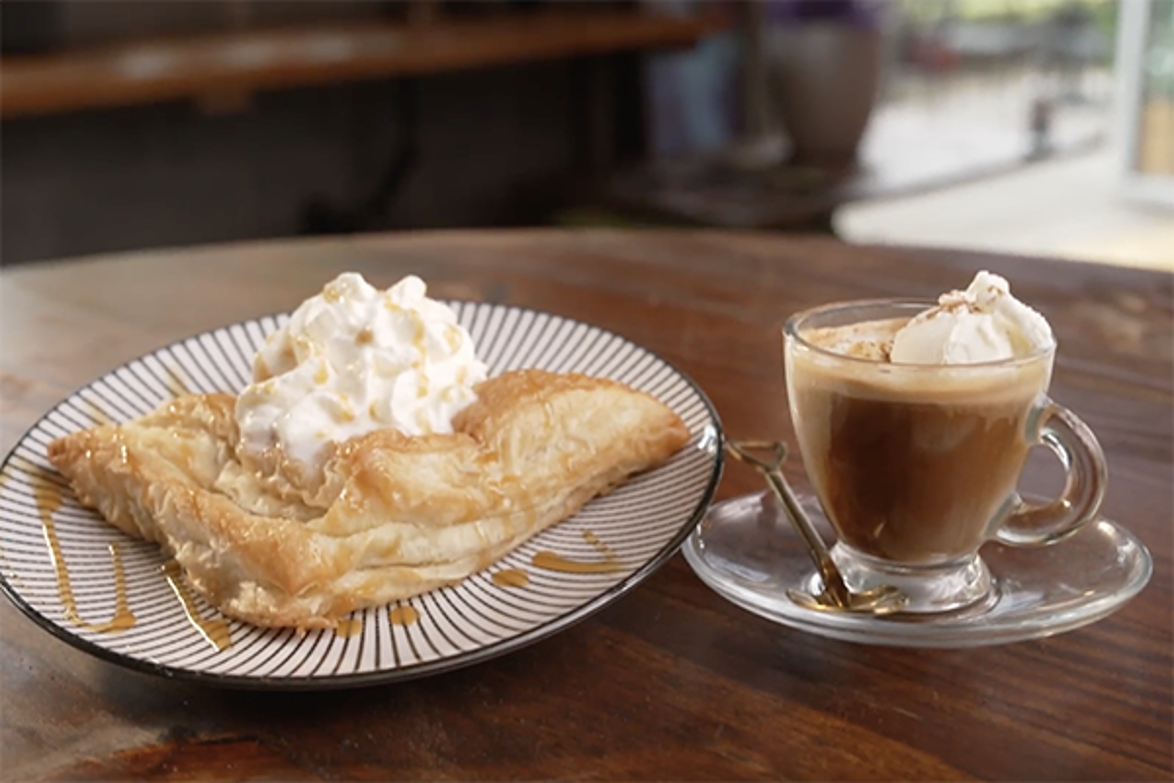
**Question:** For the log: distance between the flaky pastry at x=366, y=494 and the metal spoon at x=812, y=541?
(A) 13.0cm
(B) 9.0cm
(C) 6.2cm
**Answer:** A

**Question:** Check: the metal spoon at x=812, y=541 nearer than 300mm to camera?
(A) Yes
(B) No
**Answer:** B

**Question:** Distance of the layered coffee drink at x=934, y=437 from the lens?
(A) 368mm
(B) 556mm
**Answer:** B

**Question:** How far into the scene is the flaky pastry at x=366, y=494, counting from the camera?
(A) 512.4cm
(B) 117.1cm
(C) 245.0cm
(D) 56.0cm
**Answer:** D

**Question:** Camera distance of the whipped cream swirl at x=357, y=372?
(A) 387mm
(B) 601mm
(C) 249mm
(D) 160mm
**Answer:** B

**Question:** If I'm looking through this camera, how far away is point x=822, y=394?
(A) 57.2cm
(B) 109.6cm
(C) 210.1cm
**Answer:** A

